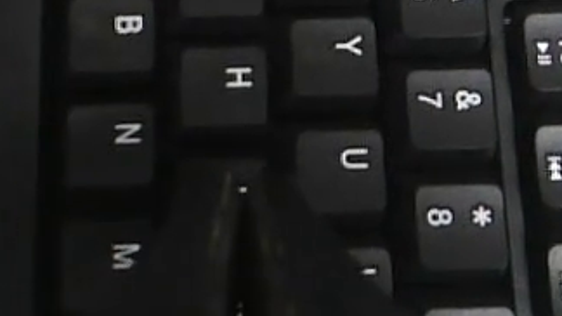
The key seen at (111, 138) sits fourteen centimetres from the camera.
